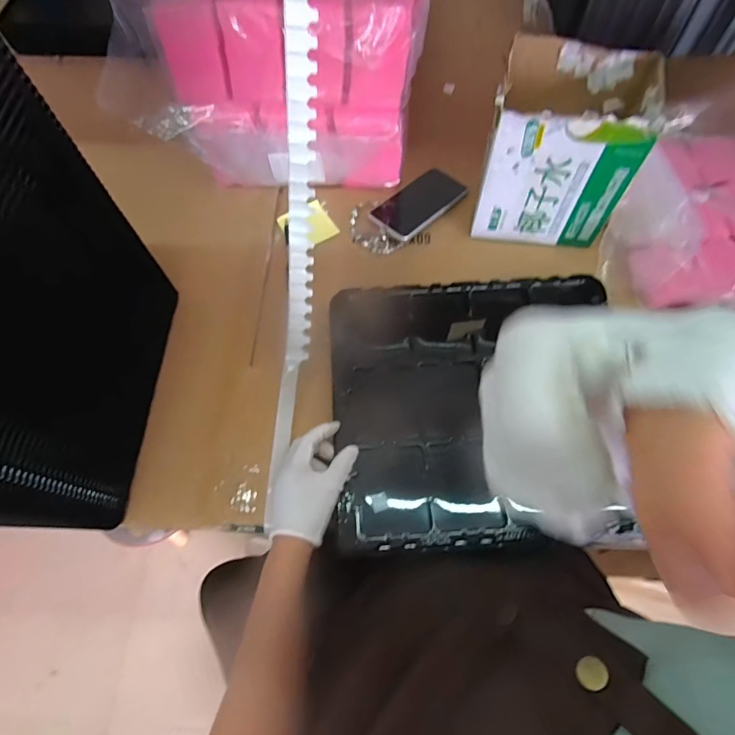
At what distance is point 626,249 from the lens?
2.134 feet

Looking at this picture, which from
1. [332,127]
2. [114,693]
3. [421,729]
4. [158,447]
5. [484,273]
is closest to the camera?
[421,729]

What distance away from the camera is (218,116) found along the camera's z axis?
64.2 cm

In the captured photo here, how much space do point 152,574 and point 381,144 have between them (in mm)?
1197

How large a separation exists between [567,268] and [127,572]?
4.173ft

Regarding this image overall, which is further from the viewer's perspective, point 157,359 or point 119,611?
point 119,611

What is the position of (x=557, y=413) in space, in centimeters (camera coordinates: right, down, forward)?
(4.3, 1.0, 10.2)

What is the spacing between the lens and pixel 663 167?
1.951 ft

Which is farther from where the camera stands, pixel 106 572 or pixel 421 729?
pixel 106 572

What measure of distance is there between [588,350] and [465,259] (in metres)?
0.653

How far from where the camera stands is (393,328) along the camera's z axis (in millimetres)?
609

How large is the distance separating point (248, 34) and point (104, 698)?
4.752 ft

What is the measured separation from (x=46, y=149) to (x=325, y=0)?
0.371 m

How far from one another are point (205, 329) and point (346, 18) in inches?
17.17

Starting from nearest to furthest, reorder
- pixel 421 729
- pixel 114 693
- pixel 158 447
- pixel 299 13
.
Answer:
pixel 421 729 < pixel 299 13 < pixel 158 447 < pixel 114 693

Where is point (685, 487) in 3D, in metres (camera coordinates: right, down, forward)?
(0.061, 0.023, 0.087)

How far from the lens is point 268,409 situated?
24.32 inches

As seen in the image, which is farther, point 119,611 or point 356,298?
point 119,611

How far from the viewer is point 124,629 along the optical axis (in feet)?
3.844

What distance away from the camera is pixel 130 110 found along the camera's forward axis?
2.075ft

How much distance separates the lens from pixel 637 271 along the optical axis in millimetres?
640

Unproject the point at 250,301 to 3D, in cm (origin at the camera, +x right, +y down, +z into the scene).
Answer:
(-17.5, -9.8, 67.5)

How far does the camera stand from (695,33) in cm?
84.0
